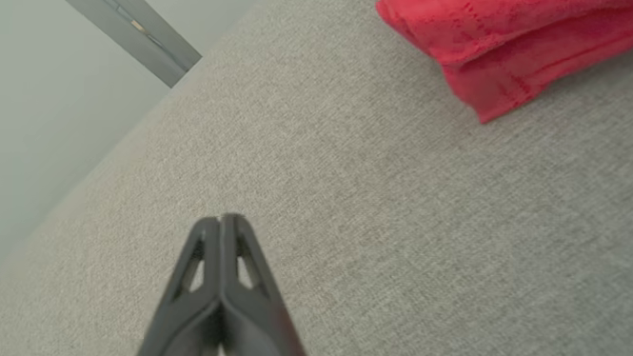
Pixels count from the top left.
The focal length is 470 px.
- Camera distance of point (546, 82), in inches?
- Estimated at 7.0 in.
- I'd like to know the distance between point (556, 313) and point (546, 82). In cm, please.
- They're about 7.6 cm apart.
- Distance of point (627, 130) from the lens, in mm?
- I'd estimate 164 mm.
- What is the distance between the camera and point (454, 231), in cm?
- Its depth is about 17.5 cm.
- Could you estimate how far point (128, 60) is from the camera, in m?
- Roughly 0.681 m from the viewpoint.
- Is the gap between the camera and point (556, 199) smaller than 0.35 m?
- Yes
